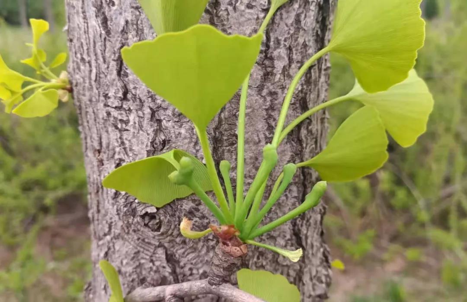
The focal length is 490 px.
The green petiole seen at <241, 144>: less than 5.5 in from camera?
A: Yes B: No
B

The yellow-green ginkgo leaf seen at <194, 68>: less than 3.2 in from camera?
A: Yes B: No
B

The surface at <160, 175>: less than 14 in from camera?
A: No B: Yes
B

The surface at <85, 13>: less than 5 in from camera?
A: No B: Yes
A

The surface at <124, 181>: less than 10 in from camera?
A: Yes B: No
A

